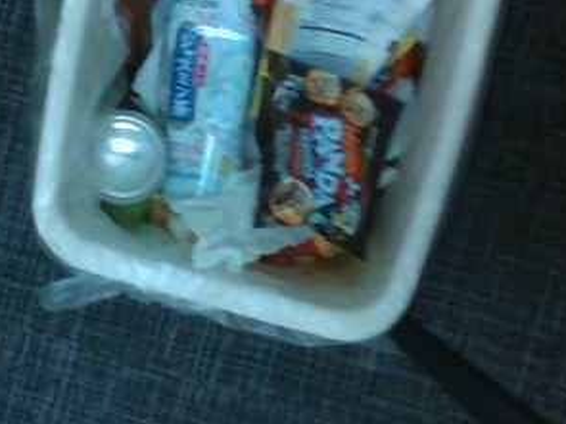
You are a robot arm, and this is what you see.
pixel of the dark Panda wrapper ... (319, 160)
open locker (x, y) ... not visible
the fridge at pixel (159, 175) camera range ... fridge not visible
